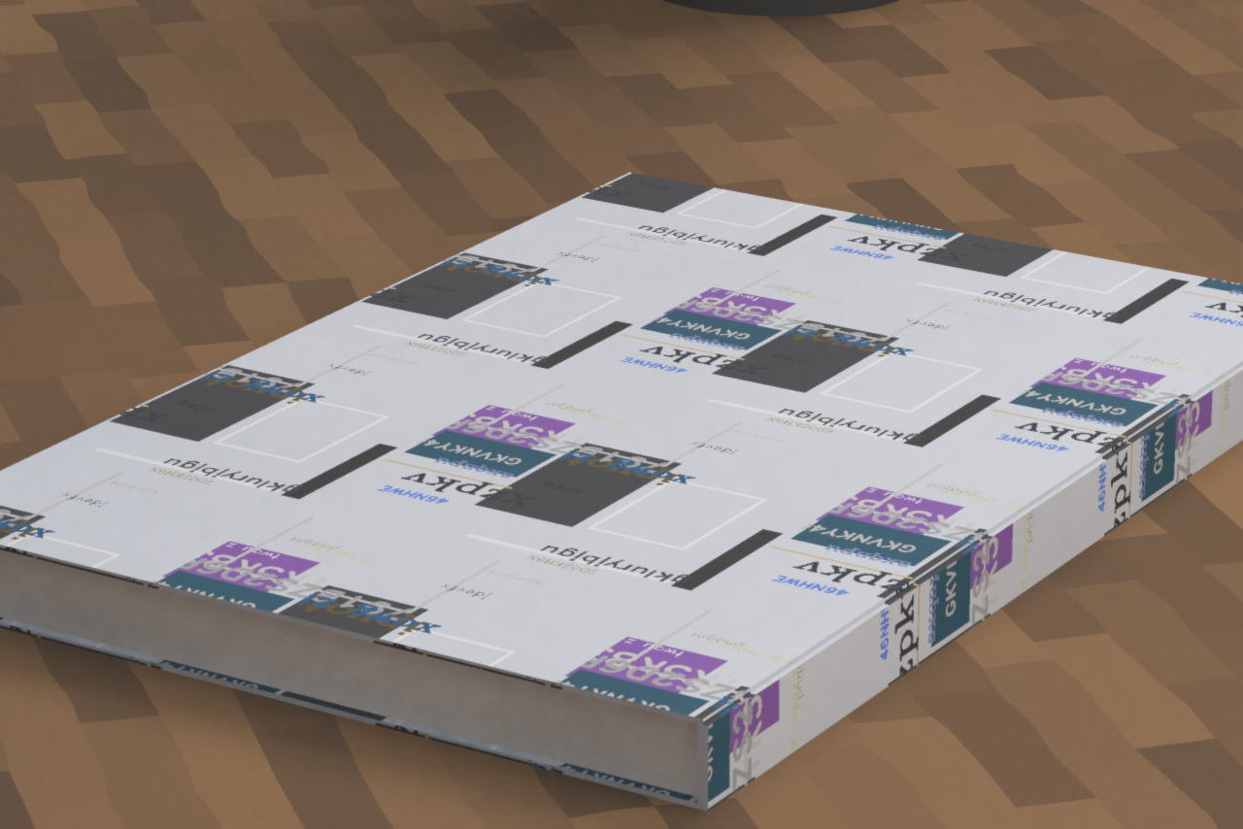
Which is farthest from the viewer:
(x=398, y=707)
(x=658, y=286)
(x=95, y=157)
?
(x=95, y=157)

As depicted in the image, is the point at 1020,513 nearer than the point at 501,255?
Yes

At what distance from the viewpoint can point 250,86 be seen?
3.762ft

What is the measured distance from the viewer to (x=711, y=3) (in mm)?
1210

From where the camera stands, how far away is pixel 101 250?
1026 millimetres

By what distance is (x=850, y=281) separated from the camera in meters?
0.955

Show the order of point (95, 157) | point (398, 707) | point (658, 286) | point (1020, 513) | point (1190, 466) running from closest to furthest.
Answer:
point (398, 707)
point (1020, 513)
point (1190, 466)
point (658, 286)
point (95, 157)

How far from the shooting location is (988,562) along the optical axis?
826 mm

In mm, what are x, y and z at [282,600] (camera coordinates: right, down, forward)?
(-57, 31, 796)

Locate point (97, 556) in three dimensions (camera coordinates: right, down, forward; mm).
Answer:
(-91, 25, 815)

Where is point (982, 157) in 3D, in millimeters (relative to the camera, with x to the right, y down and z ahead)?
(83, -59, 1090)

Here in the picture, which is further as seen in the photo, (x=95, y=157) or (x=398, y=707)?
(x=95, y=157)

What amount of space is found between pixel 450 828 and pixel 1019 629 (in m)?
0.126

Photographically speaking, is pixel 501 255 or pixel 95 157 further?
pixel 95 157

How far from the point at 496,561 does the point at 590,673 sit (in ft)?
0.169

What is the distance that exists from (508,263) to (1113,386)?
0.456 ft

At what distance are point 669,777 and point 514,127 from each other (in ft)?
1.241

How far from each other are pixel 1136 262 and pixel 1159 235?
0.020 metres

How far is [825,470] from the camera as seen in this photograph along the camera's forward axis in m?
0.854

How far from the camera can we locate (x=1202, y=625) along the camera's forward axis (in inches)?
32.52

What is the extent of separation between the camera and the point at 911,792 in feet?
2.495

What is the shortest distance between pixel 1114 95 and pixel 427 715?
40.7 cm

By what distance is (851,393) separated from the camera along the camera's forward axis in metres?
0.892
